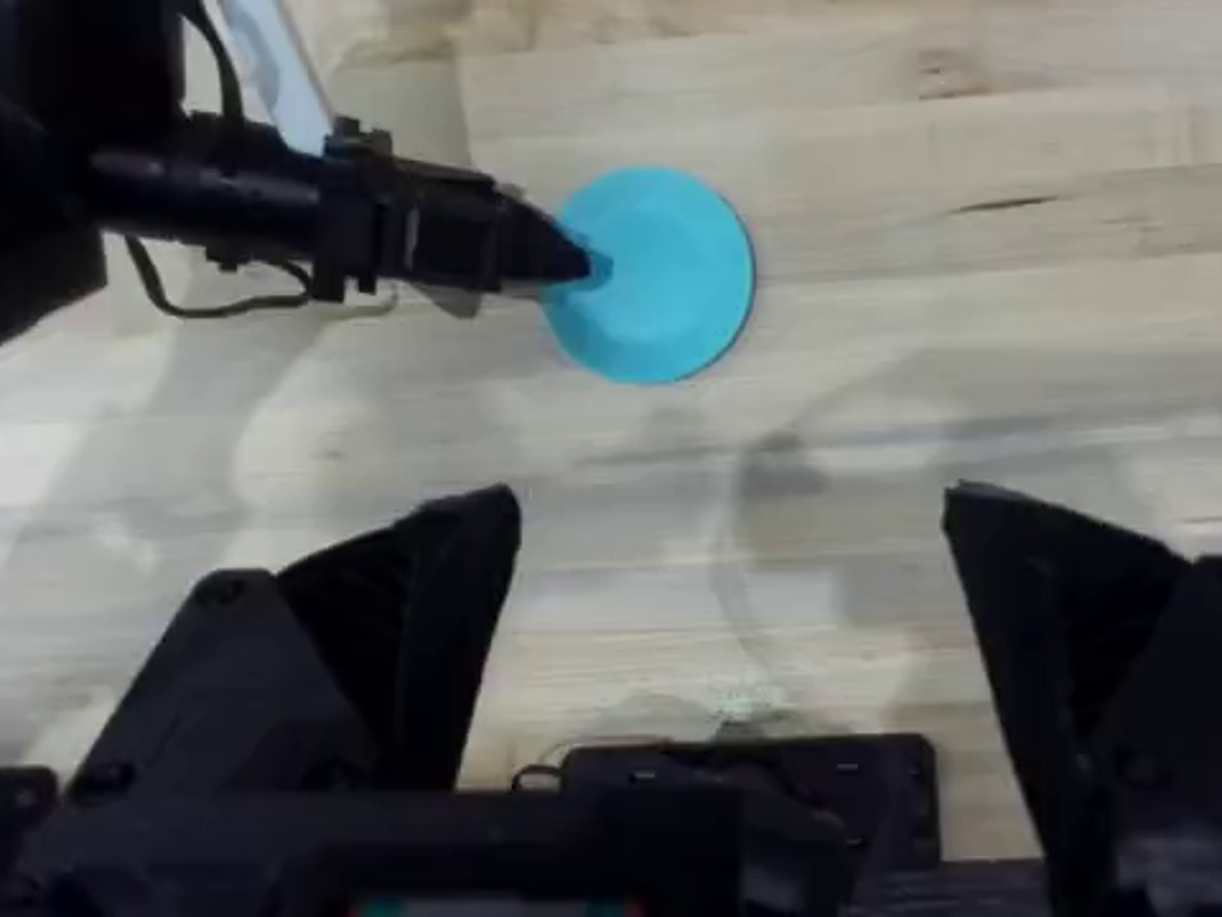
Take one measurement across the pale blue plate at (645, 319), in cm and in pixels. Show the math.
Actual size: about 11.3 cm
Edge pixels: (630, 381), (672, 171)
Size in pixels = sqrt((672 - 630)^2 + (381 - 171)^2) = 214 px
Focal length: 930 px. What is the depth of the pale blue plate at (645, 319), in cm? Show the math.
Distance = focal length * actual size / size in pixels = 930 * 11.3 / 214 = 49.1 cm
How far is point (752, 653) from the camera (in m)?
0.502
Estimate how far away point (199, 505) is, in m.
0.525
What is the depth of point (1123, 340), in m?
0.482
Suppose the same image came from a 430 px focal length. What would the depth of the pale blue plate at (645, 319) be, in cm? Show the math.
Distance = focal length * actual size / size in pixels = 430 * 11.3 / 214 = 22.7 cm
